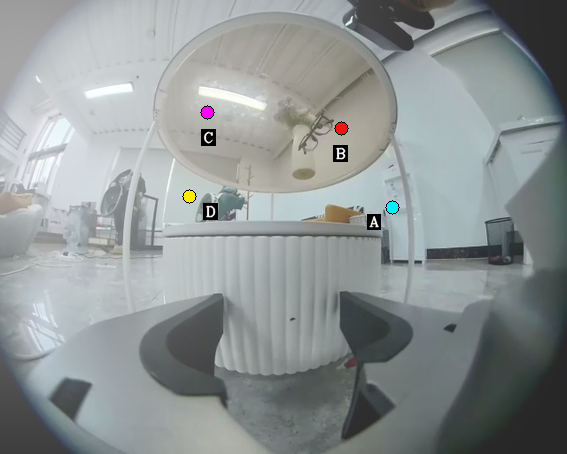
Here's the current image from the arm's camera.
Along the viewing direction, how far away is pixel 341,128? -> roughly 23.9 centimeters
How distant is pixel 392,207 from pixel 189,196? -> roughly 376.4 centimeters
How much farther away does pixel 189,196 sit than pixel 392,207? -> roughly 180.7 centimeters
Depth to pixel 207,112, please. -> roughly 18.7 centimeters
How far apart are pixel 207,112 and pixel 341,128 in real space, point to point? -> roughly 27.5 centimeters
